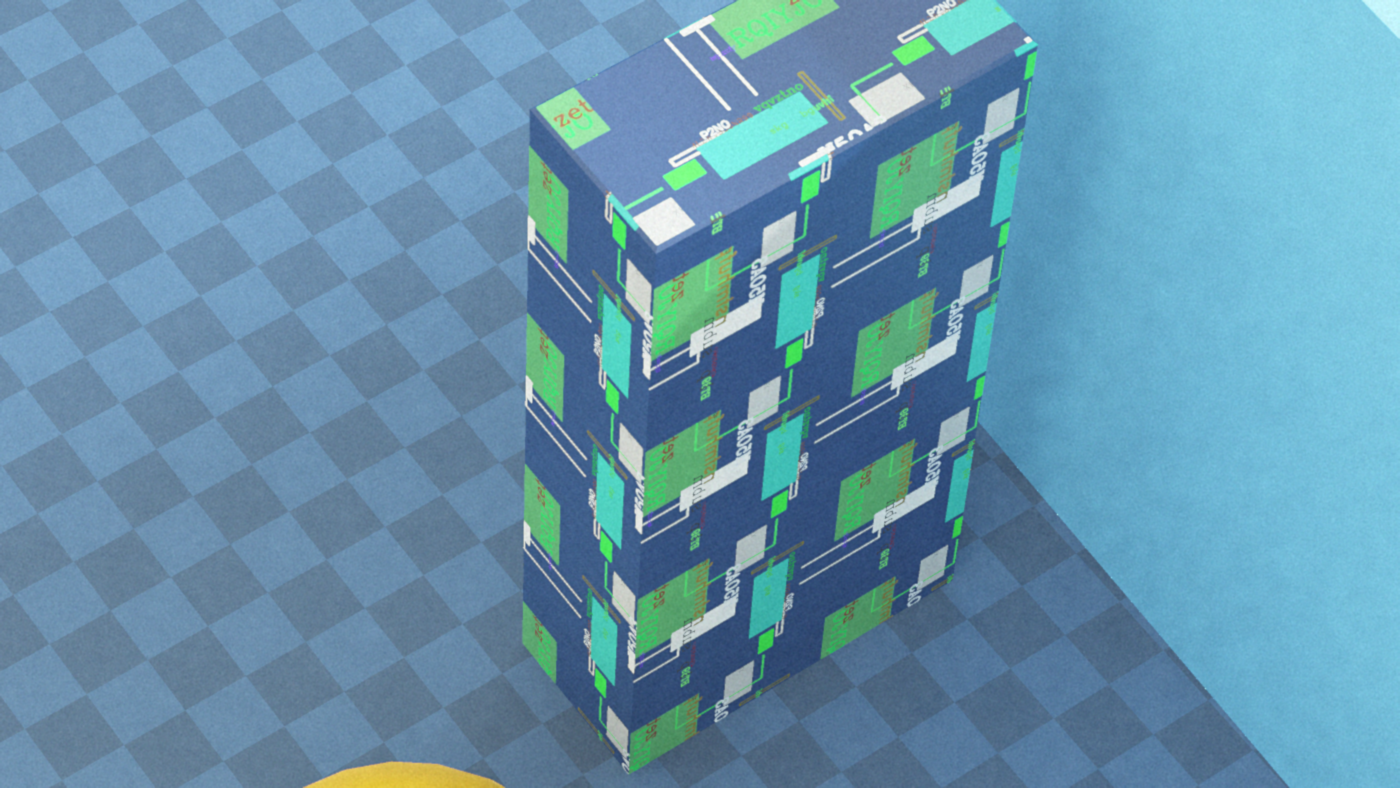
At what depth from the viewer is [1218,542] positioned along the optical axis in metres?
0.901

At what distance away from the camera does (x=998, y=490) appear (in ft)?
3.164

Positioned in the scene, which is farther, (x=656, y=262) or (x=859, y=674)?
(x=859, y=674)

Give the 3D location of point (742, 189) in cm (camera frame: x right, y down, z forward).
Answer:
(0.7, -3.6, 78.0)

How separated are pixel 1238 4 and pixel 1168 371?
11.1 centimetres

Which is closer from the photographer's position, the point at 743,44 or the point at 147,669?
the point at 743,44

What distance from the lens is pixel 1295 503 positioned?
0.864 meters

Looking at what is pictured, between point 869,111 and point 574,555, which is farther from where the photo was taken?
point 574,555

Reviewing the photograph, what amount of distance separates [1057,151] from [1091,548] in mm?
109

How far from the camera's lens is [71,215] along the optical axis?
99.7 cm

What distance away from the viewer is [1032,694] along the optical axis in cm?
93.5

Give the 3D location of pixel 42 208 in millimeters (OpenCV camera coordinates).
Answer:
(-148, -42, 998)

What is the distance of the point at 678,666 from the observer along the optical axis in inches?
35.29

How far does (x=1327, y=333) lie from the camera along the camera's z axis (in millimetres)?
823

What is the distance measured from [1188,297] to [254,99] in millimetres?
256

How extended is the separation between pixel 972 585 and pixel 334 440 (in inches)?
5.59

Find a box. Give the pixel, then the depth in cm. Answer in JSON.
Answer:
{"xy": [758, 345], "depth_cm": 82.0}

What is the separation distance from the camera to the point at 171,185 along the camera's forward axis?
1.003 metres
